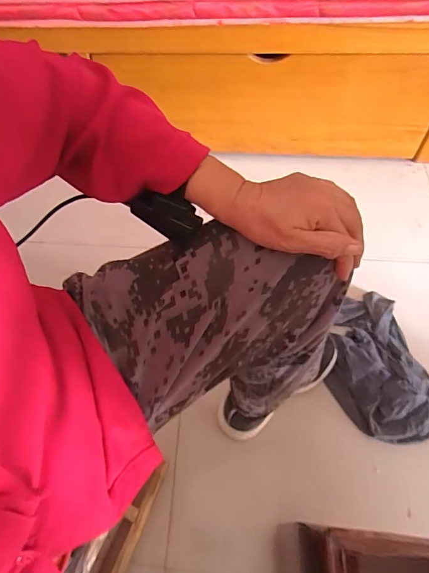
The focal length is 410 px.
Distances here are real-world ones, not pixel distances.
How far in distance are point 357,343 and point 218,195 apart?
609 mm

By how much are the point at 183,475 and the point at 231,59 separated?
0.885m

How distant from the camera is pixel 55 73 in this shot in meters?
0.324

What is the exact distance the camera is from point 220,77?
94.6cm

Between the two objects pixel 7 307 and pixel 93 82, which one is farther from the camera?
pixel 93 82

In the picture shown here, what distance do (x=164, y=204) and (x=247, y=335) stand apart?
159 mm

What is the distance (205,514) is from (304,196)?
0.640 meters

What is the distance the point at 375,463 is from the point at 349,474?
5.2 centimetres

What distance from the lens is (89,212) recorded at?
3.357 feet

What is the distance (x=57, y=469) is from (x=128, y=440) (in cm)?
9.5

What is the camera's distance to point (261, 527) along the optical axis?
78.0 centimetres

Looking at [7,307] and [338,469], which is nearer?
[7,307]

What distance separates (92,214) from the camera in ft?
3.369

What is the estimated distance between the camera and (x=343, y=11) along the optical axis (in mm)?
797

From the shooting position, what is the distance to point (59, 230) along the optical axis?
40.73 inches

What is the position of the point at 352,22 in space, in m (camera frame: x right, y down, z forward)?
(0.292, -0.560, 0.817)

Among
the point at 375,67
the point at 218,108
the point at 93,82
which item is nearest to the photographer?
the point at 93,82

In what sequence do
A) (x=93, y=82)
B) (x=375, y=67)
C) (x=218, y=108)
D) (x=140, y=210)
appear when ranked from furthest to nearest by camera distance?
(x=218, y=108) → (x=375, y=67) → (x=140, y=210) → (x=93, y=82)

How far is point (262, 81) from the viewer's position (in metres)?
0.952

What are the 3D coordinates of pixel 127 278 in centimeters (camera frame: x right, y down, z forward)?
(-9.7, -1.2, 45.1)

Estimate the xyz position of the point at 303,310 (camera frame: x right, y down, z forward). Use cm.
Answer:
(8.9, 2.0, 44.0)

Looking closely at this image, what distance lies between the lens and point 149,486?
75.0 centimetres

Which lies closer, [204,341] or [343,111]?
[204,341]
